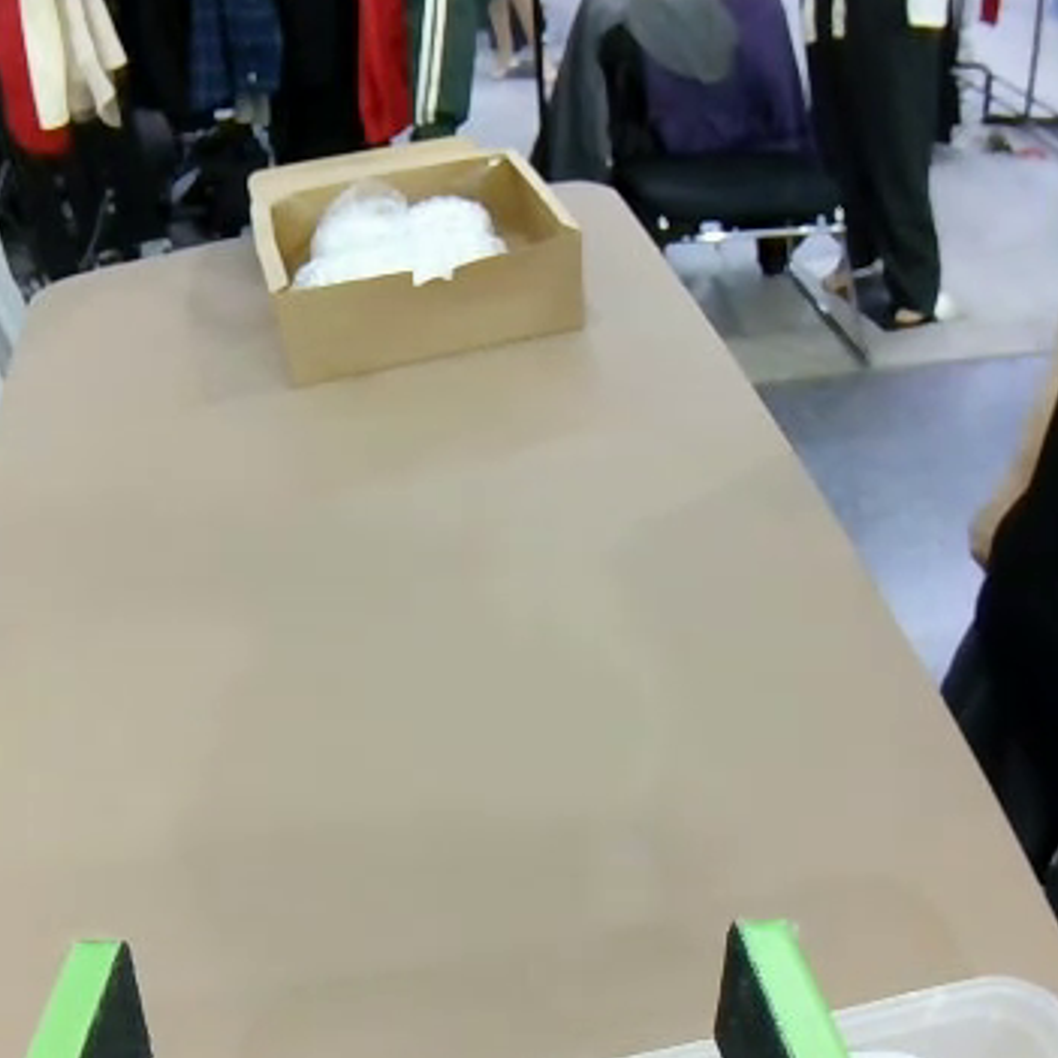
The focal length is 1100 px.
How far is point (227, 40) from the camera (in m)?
1.62
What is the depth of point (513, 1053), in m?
0.46
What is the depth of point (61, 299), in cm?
101.7
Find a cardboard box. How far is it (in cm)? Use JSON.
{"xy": [342, 330], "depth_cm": 81.4}
